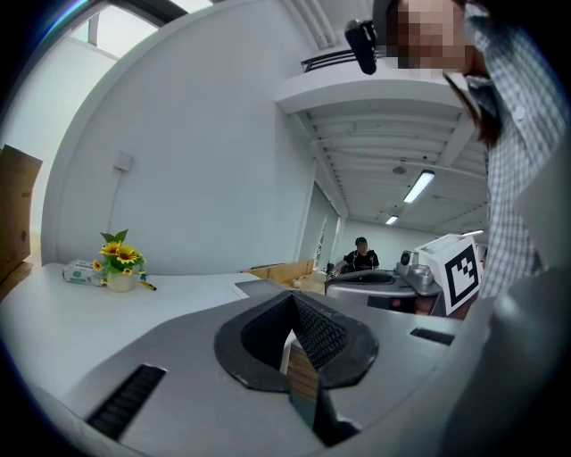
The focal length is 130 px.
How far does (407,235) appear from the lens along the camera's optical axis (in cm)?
385.9

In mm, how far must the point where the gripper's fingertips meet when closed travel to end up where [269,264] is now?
1431

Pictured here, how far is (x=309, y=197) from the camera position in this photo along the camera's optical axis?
2076 millimetres

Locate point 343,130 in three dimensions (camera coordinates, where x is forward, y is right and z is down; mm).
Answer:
(1560, 775, -1339)

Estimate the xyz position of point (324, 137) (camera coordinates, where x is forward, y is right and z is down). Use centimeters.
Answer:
(181.5, 57.0, -137.3)

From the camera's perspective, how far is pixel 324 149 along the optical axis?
6.768 ft

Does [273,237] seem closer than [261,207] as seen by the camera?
No

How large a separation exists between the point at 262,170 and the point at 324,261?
390.7cm

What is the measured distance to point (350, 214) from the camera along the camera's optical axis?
4.80 m

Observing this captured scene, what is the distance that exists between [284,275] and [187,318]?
5.570 ft

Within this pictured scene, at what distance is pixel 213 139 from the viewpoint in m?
0.73

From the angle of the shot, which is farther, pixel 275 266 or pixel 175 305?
pixel 275 266

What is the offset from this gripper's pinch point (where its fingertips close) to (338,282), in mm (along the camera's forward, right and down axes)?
(56, 60, 21)

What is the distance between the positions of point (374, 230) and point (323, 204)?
2.64 meters

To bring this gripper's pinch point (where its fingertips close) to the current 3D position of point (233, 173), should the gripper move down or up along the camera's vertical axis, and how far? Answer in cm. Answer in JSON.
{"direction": "up", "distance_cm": 44.7}

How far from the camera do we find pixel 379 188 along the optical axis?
2.70 m

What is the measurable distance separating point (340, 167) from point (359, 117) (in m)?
1.24

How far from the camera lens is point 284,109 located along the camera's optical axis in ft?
3.91

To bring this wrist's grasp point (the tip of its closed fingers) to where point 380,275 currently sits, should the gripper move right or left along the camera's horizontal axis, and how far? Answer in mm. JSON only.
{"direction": "right", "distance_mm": 127}

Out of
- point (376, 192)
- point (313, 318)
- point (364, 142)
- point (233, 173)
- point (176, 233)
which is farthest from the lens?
point (376, 192)

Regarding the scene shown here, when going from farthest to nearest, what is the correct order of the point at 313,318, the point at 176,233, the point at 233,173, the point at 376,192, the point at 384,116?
the point at 376,192 > the point at 384,116 > the point at 233,173 > the point at 176,233 > the point at 313,318

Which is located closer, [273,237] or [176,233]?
[176,233]

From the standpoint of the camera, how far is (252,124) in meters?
0.95

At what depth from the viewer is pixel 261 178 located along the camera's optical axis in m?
1.17

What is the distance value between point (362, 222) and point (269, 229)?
4527 mm

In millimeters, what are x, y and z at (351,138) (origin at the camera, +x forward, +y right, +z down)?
(1641, 940, -1282)

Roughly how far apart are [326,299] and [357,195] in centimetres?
398.5
